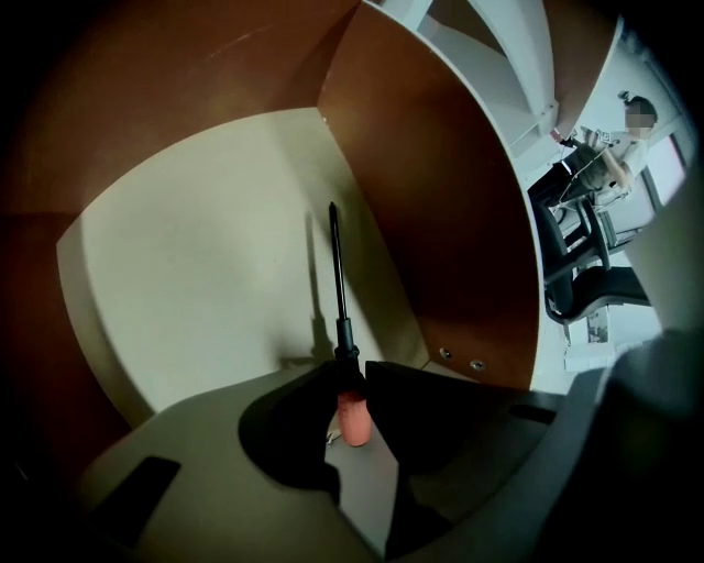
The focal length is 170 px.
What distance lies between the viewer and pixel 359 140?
0.093 meters

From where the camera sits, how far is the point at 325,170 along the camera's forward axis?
106 millimetres

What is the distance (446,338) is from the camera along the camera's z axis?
0.394ft

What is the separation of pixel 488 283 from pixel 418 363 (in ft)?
0.351

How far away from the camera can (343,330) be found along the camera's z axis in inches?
3.98

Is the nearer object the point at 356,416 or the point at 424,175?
the point at 424,175

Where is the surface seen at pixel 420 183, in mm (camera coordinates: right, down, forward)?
(38, -53, 78)

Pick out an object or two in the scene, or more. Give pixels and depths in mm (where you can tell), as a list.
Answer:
- orange-handled screwdriver [354, 422]: 98 mm
- drawer [187, 286]

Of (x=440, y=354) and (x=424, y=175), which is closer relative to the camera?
(x=424, y=175)

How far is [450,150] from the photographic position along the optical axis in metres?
0.056

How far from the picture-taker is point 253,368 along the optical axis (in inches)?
3.38

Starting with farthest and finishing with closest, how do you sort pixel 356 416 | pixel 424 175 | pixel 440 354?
pixel 440 354 → pixel 356 416 → pixel 424 175

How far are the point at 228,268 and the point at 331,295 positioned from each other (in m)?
0.065

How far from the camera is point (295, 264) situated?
98 millimetres

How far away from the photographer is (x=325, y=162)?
0.346 ft

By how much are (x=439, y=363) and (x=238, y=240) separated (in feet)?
0.644

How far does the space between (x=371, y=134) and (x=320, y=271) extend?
0.306 ft

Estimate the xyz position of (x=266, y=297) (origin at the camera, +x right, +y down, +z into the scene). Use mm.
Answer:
(-48, 10, 91)
